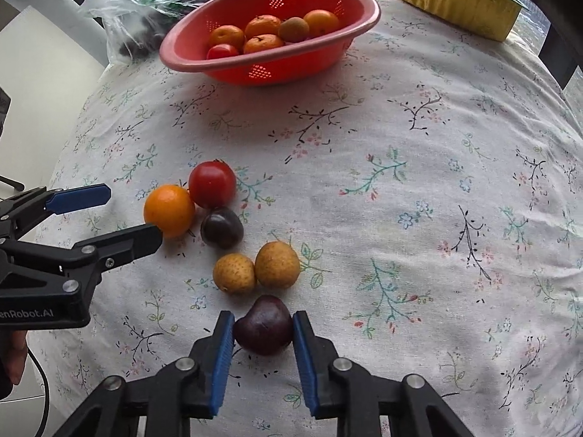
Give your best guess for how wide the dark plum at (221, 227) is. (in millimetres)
25mm

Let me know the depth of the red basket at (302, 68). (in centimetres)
13.9cm

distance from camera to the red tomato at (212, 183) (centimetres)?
14.4cm

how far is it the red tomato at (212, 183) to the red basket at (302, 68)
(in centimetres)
11.0cm

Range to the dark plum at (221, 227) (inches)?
5.4in

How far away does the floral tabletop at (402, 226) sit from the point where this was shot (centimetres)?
12.8cm

